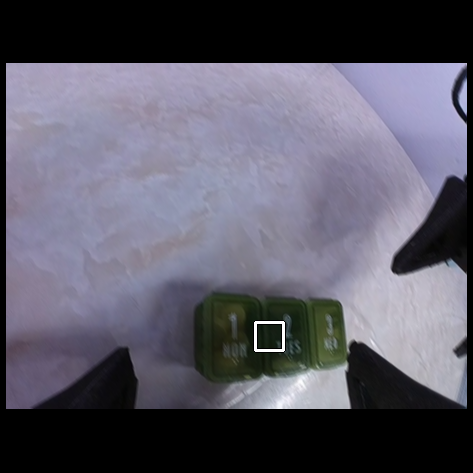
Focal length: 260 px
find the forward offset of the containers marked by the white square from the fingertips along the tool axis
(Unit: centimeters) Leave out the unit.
2
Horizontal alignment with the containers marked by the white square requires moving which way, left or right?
right
